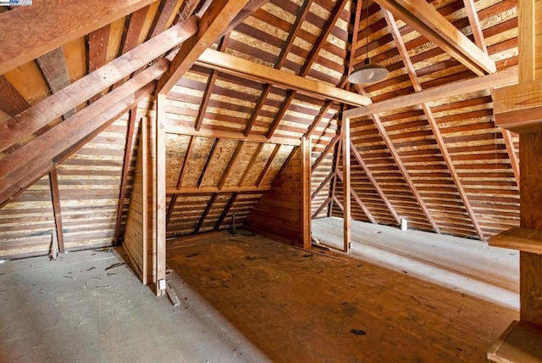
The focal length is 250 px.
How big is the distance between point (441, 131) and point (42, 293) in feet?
20.4

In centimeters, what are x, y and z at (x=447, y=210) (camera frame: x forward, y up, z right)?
(544, -64, 389)

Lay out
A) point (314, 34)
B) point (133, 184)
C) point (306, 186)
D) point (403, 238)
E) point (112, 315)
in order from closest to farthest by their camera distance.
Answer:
point (112, 315) < point (314, 34) < point (133, 184) < point (306, 186) < point (403, 238)

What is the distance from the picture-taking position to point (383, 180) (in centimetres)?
575

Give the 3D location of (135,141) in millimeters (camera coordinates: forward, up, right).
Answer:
(3459, 564, -1894)

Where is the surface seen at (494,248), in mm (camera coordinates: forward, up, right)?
(5012, -1368, 4551)

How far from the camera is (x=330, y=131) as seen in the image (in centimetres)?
508

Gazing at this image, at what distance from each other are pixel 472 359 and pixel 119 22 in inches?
135

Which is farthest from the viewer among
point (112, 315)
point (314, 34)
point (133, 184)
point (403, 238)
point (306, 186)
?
point (403, 238)

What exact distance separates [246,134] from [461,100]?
10.6 feet

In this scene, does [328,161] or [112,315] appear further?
[328,161]

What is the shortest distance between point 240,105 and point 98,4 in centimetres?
294

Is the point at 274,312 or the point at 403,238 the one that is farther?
the point at 403,238

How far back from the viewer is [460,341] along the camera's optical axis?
2.23 m

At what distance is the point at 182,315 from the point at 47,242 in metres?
3.56

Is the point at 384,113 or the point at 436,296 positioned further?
the point at 384,113

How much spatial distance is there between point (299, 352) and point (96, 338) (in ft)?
6.11

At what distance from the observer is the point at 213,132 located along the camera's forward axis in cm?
377

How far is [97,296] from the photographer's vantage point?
309cm

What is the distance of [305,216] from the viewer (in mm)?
4945

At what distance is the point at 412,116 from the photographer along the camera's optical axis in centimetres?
414

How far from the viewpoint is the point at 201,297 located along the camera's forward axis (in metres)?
3.07

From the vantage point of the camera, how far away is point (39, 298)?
300cm
